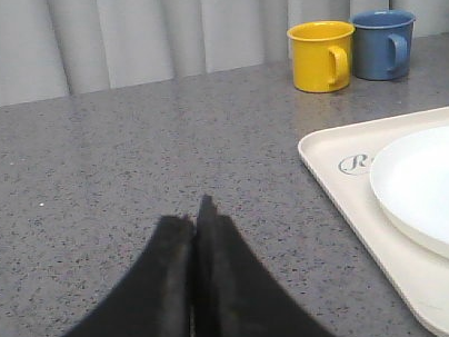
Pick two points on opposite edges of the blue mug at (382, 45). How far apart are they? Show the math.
True size ≈ 6.3 cm
Edges: (353, 45), (410, 45)
Apparent size = 410 − 353 = 57 px
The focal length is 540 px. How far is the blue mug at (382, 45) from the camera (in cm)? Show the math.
Distance = focal length × true size / apparent size = 540 × 6.3 / 57 = 59.7 cm
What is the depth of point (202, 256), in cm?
11.0
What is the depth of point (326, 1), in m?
0.748
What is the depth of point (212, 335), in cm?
8.7
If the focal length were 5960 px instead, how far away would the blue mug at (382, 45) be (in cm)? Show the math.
Distance = focal length × true size / apparent size = 5960 × 6.3 / 57 = 658.7 cm
